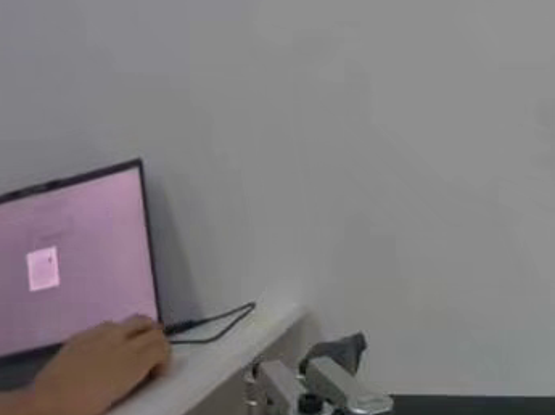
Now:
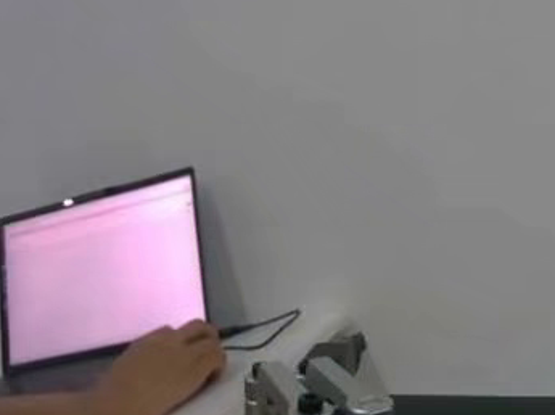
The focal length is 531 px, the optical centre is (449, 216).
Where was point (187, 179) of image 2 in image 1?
[135, 171]
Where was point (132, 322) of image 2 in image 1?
[79, 319]
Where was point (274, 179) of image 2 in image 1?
[225, 170]
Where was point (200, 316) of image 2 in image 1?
[146, 311]
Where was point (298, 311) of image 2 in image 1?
[253, 303]
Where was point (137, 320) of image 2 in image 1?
[85, 318]
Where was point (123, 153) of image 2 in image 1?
[66, 146]
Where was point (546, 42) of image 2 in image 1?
[495, 31]
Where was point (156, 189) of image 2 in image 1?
[102, 182]
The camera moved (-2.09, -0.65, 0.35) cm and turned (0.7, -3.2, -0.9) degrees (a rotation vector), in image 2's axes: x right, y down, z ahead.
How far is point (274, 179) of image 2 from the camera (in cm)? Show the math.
In image 1: (225, 170)
Lens distortion: small
Corrected for the turn = (225, 170) rotated by (-0.7, 3.2, 0.9) degrees = (260, 174)
Shift in x = 260 - 274 = -14 px
Pixels from centre = 260 - 449 = -189 px
Depth = (focal length * move right - pixels from centre * move ahead) / shift = (531 * (-2.09) - (-189) * 0.35) / (-14) = (-1109.79 - (-66.15)) / (-14) = -1043.64 / (-14) = 74.5 cm
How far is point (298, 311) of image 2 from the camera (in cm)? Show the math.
In image 1: (253, 303)
Lens distortion: small
Corrected for the turn = (253, 303) rotated by (-0.7, 3.2, 0.9) degrees = (284, 305)
Shift in x = 284 - 298 = -14 px
Pixels from centre = 284 - 449 = -165 px
Depth = (focal length * move right - pixels from centre * move ahead) / shift = (531 * (-2.09) - (-165) * 0.35) / (-14) = (-1109.79 - (-57.75)) / (-14) = -1052.04 / (-14) = 75.1 cm
